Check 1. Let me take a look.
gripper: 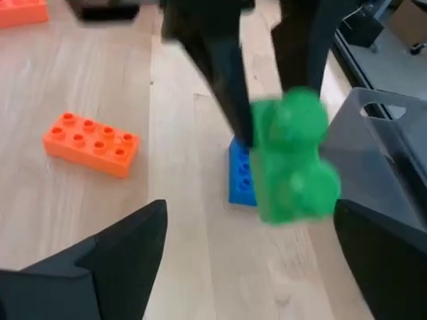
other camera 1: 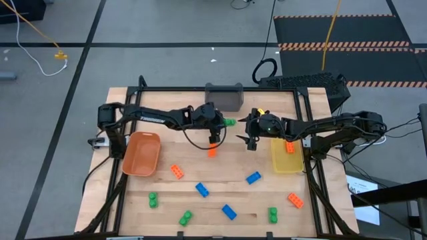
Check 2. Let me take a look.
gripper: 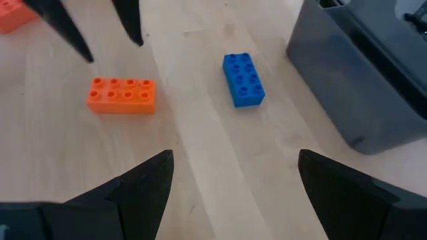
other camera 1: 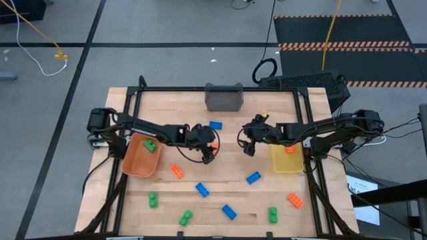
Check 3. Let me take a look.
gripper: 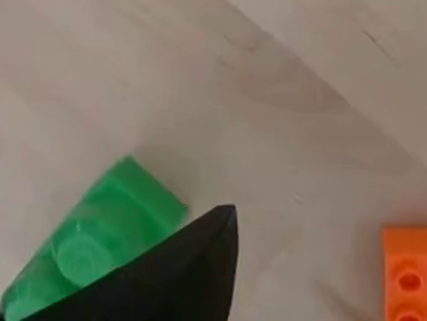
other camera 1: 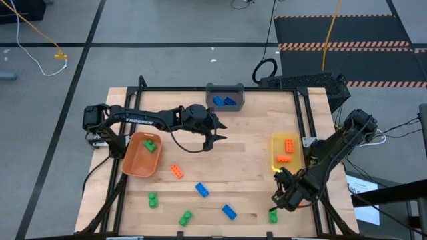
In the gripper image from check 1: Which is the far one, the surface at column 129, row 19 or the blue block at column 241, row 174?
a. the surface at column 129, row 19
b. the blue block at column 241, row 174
b
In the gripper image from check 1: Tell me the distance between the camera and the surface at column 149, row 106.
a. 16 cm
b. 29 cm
b
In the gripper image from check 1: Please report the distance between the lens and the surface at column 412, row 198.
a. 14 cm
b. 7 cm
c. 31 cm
c
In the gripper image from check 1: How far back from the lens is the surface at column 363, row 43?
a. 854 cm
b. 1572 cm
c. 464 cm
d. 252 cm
d
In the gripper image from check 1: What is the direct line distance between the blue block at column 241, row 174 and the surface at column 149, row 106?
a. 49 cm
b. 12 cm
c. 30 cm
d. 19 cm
b
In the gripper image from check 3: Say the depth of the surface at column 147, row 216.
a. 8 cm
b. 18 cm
b
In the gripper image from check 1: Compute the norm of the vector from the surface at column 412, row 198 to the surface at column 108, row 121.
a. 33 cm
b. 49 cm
a
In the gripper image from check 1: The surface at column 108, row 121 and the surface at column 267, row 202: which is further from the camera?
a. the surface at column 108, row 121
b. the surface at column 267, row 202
a
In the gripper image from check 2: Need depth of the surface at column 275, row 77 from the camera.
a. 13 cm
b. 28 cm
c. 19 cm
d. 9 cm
b
